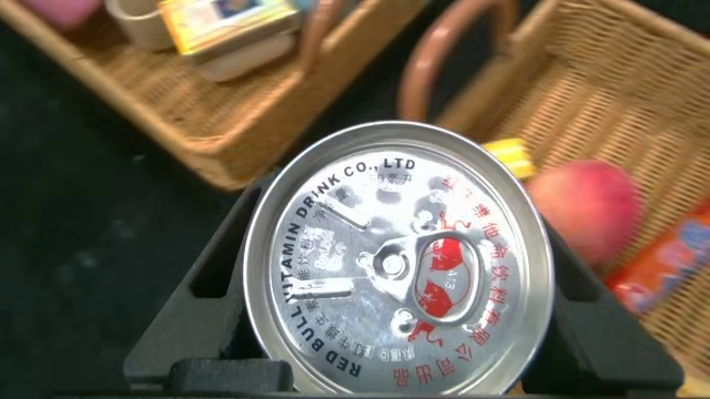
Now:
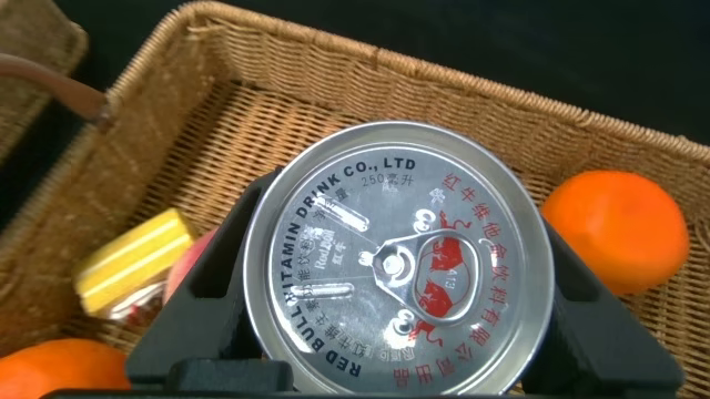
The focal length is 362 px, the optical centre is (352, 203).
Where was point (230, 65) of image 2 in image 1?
[560, 40]
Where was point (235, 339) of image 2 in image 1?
on the gripper
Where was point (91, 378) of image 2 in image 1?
hidden
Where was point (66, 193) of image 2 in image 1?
[467, 101]
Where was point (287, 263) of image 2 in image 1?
moved
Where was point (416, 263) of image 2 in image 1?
moved
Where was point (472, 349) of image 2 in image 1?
moved
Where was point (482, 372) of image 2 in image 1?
moved
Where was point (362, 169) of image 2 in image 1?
moved
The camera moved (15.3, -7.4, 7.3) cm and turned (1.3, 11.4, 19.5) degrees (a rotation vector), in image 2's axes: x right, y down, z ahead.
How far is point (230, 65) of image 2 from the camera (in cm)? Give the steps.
Match in image 1: (560, 40)
Lens distortion: small
Without the rotation = (560, 40) rotated by (-1.3, -11.4, -19.5) degrees = (415, 17)
Shift in x = 415 - 230 = 185 px
Pixels from centre = 415 - 352 = 63 px
Depth = (focal length × move right - pixels from centre × move ahead) / shift = (362 × 15.3 - 63 × 7.3) / 185 = (5538.6 - 459.9) / 185 = 5078.7 / 185 = 27.5 cm
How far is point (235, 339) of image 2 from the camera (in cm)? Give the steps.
Match in image 1: it moves with the camera, so can't triangulate
Estimated depth ≈ 7.6 cm
